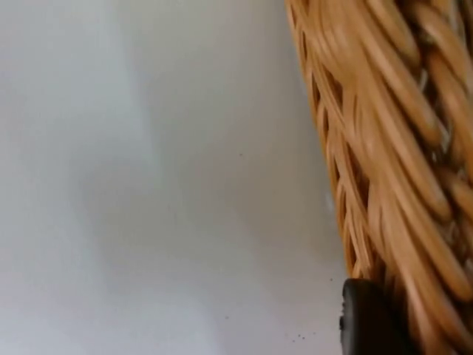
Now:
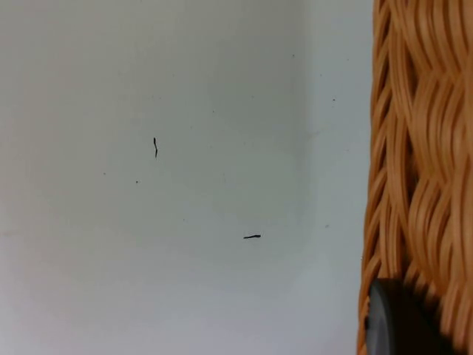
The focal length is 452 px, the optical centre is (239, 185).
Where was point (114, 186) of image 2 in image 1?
out of view
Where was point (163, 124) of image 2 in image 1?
out of view
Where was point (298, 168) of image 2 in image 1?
out of view
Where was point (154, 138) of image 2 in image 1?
out of view
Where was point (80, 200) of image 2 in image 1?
out of view
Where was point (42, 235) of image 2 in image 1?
out of view
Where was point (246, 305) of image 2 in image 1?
out of view
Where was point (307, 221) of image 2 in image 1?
out of view
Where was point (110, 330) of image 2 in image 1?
out of view
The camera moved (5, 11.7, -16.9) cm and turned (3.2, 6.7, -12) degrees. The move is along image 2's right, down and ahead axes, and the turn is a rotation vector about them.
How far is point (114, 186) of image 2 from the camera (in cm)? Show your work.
In image 1: out of view, so can't triangulate
Estimated depth ≈ 30.7 cm
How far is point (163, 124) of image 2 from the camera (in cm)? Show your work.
In image 1: out of view, so can't triangulate
Estimated depth ≈ 31.6 cm
